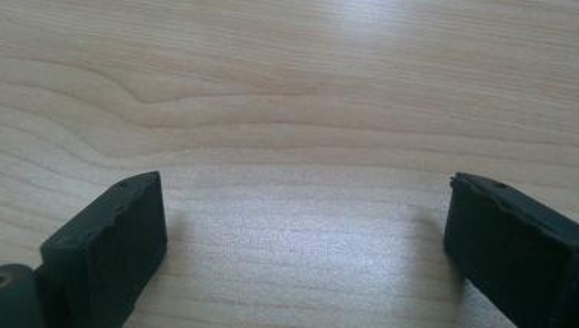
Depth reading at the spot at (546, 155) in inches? 4.7
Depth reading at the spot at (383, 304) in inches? 3.7
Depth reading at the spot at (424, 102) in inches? 5.1
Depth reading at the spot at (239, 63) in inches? 5.3
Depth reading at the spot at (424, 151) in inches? 4.7
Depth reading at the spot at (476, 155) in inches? 4.7
